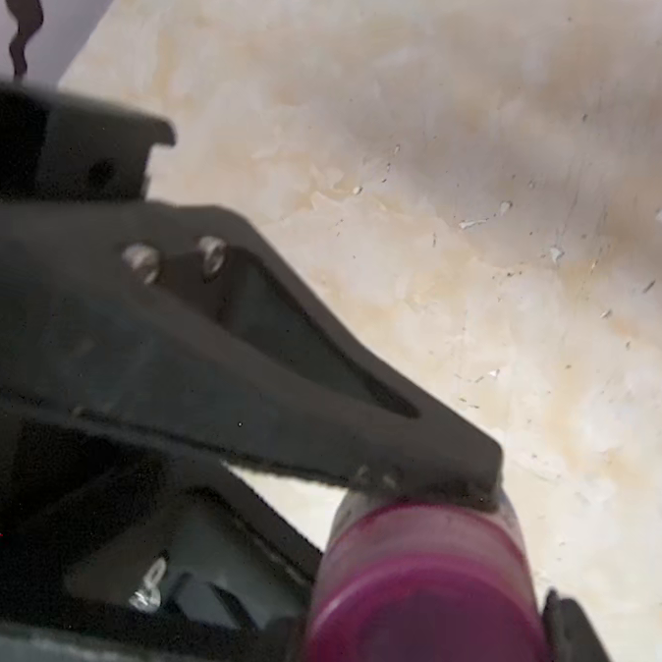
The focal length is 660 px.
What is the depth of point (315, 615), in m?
0.086
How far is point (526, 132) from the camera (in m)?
0.346
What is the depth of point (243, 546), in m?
0.130
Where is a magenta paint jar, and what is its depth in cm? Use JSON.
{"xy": [425, 640], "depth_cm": 8.2}
